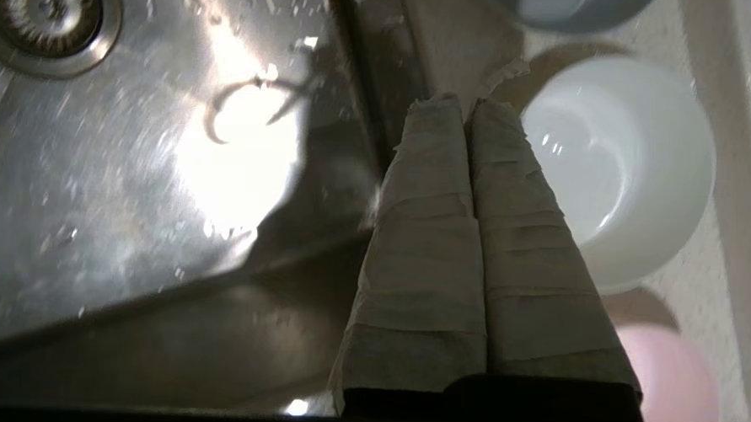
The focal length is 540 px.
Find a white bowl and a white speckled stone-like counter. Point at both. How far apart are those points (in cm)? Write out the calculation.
White bowl: pixel (621, 166), depth ≈ 32.7 cm
White speckled stone-like counter: pixel (450, 22), depth ≈ 30.1 cm
Offset in the image plane ≈ 13.3 cm
Depth offset = 32.7 − 30.1 = 2.6 cm
Total distance = √(offset in the image plane² + depth offset²) = √(13.3² + 2.6²) = 13.6 cm
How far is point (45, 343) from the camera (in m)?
0.461
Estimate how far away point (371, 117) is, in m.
0.504
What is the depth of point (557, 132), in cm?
31.6
